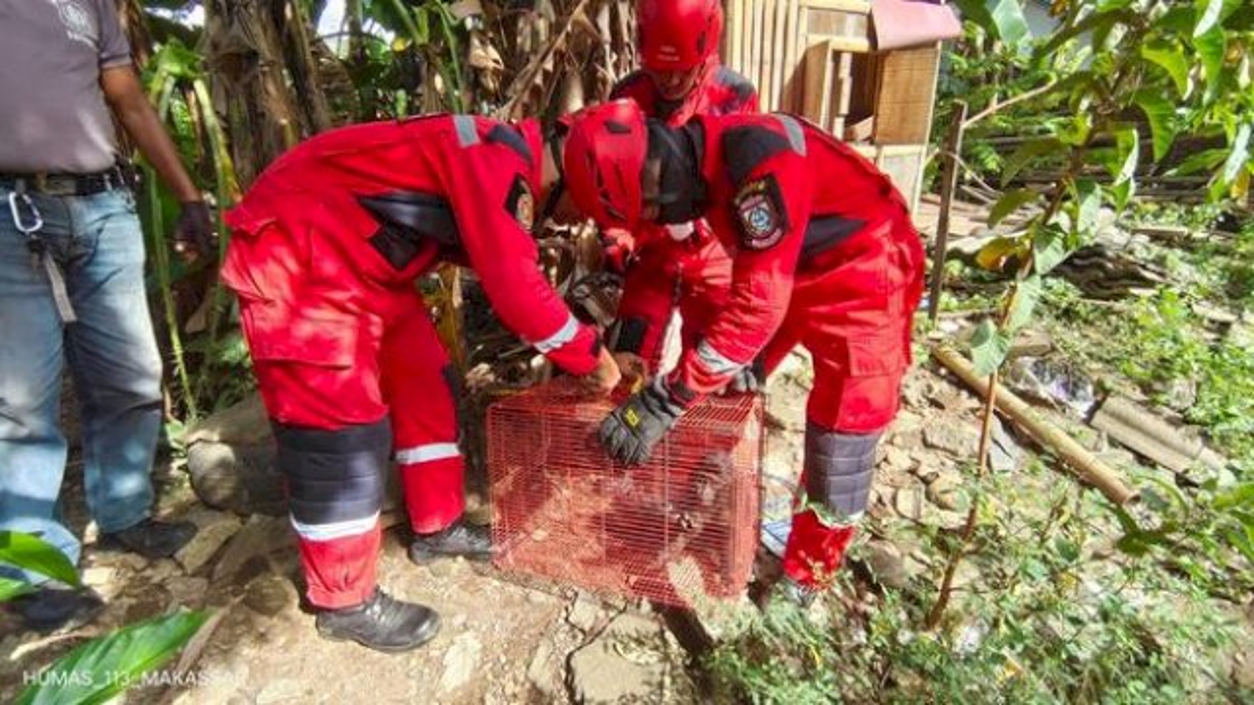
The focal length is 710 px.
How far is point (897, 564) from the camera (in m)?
2.49
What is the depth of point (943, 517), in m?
2.82
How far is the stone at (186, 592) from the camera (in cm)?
244.5
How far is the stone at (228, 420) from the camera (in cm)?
288.7
